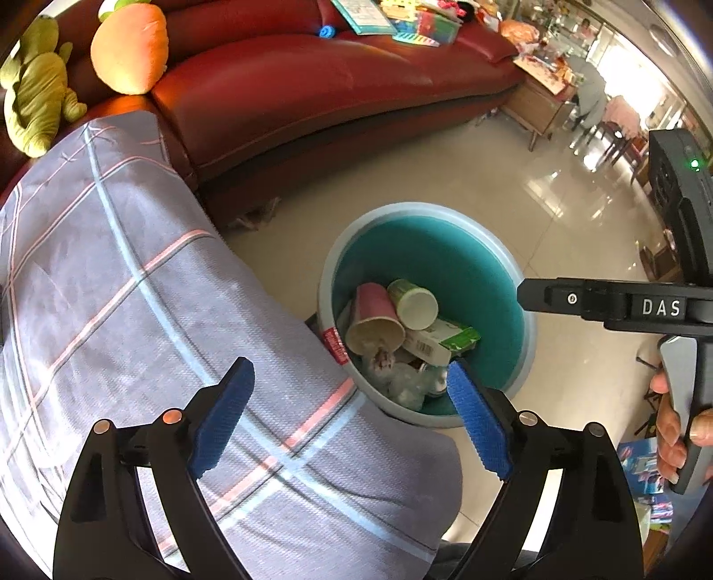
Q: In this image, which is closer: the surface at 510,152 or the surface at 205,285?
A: The surface at 205,285.
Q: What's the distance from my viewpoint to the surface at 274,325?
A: Approx. 15.5 cm.
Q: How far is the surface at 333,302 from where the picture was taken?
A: Approx. 24.6 cm.
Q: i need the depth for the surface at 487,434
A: Approx. 7.0 cm.
